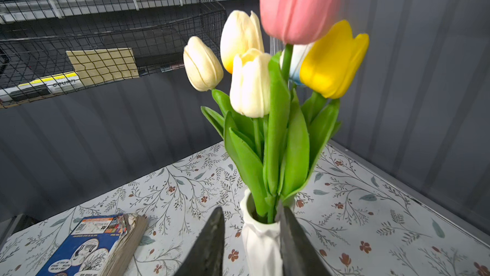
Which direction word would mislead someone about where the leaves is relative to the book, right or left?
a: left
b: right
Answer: a
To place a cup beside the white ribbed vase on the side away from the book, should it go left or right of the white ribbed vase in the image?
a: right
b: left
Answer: a
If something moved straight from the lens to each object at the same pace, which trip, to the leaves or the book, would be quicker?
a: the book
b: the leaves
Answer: b
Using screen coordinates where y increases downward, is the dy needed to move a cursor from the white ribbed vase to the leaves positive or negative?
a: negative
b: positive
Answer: a
